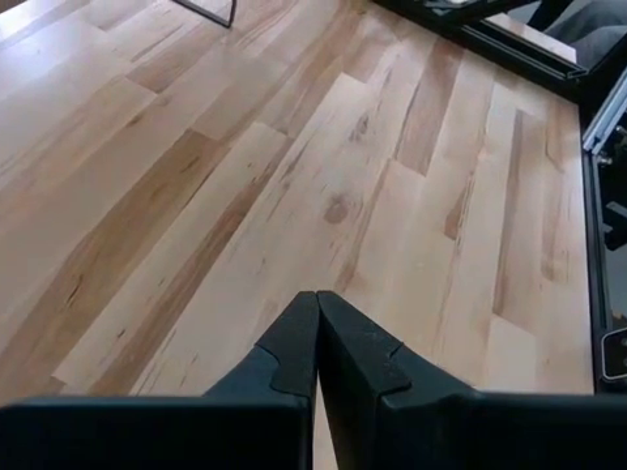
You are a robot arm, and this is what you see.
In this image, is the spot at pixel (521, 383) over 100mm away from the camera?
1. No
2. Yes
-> 2
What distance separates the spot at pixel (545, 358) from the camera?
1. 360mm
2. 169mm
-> 1
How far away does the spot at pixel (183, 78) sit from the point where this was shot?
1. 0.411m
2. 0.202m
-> 1
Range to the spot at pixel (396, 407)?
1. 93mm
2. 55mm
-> 2
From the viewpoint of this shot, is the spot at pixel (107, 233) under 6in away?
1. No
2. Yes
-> 1
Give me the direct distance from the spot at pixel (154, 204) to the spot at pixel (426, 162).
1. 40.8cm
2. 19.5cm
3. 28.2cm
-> 3
